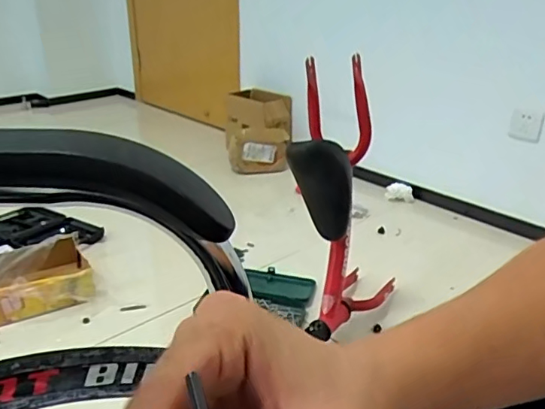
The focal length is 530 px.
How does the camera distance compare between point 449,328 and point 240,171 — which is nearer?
point 449,328

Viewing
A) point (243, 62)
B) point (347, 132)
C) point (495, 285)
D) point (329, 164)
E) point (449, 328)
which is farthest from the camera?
point (243, 62)

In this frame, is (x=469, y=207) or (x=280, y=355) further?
(x=469, y=207)

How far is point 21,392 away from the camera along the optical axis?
29.4cm

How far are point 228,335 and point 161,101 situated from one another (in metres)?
2.43

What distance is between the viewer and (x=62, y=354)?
12.29 inches

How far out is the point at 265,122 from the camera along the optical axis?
2028mm

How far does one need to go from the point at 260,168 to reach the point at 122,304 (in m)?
0.89

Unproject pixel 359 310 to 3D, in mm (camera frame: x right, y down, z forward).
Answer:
(196, 238, 1188)

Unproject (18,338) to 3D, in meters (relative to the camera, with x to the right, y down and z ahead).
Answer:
(-0.567, 0.299, 1.162)

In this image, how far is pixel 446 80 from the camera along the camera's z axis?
1704 mm

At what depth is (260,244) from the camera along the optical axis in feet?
5.03

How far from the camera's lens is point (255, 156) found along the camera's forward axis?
2000 millimetres

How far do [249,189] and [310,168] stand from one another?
0.95 m

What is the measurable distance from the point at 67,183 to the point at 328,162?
28.84 inches

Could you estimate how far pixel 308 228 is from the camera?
158.5cm

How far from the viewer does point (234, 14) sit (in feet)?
7.40

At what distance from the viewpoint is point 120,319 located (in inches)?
47.96

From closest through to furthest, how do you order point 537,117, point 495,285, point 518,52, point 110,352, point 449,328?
point 449,328 < point 495,285 < point 110,352 < point 537,117 < point 518,52

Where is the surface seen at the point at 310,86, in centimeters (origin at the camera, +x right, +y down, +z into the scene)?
(7.8, -24.1, 108.0)

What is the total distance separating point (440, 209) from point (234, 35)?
119.5cm

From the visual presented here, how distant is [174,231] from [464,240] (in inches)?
57.88

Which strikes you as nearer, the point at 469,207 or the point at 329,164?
the point at 329,164
